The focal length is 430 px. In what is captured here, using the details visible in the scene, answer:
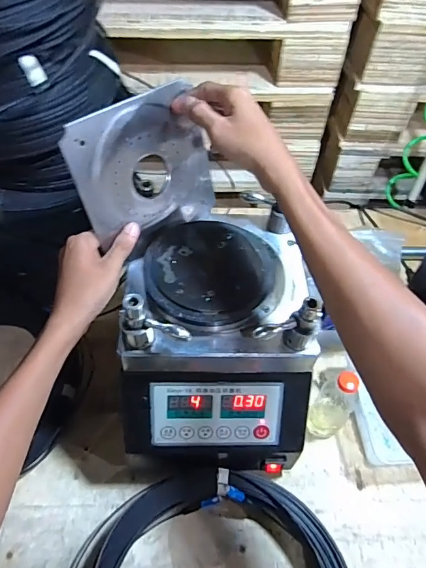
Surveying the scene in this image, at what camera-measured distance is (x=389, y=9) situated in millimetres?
758

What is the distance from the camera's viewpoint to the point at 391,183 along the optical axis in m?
0.980

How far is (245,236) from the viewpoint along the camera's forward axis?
1.725 feet

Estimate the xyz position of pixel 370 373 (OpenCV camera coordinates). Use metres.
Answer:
(0.124, 0.071, 0.339)

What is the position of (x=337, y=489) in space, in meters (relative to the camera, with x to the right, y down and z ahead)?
(0.175, 0.291, 0.606)

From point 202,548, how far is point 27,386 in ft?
1.105

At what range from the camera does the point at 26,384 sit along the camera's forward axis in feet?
1.267

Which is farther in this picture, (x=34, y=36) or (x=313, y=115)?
(x=313, y=115)

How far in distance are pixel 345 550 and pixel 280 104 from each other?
782 mm

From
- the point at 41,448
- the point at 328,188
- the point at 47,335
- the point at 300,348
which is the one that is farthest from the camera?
the point at 328,188

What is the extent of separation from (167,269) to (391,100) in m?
0.669

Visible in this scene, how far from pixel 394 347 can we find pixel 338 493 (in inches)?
14.96

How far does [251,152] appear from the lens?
0.400 meters

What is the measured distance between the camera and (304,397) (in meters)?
0.508

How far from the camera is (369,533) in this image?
574mm

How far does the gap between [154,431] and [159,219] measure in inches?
10.04

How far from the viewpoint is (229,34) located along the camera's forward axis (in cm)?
79.0

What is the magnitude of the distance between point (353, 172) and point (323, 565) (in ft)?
2.654

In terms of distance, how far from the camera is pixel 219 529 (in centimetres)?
56.7

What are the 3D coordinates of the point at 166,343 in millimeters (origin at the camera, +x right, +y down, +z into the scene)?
(-51, 65, 466)

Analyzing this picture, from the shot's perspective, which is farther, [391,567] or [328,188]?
[328,188]

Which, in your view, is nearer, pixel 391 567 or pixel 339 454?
pixel 391 567

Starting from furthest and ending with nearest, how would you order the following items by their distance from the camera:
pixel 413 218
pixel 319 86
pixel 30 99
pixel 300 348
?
pixel 413 218, pixel 319 86, pixel 30 99, pixel 300 348
